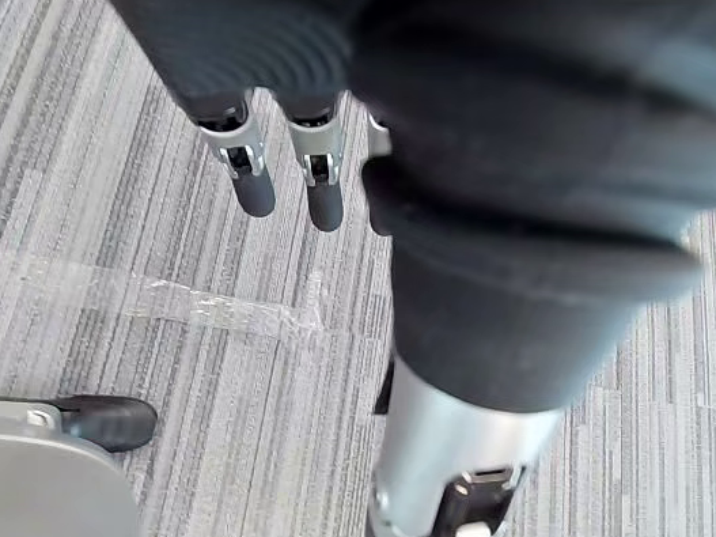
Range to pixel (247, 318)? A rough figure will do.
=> I'd estimate 24 in.
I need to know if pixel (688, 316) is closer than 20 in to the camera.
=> no
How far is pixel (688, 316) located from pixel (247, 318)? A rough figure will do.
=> I'd say 47 in.
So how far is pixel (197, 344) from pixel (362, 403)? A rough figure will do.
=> Approximately 10 in.
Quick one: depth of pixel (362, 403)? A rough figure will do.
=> The camera is 25 in from pixel (362, 403).
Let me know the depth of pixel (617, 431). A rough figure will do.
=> I'd estimate 34 in.
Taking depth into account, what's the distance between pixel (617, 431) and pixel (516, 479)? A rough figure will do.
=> Estimated: 41 in.
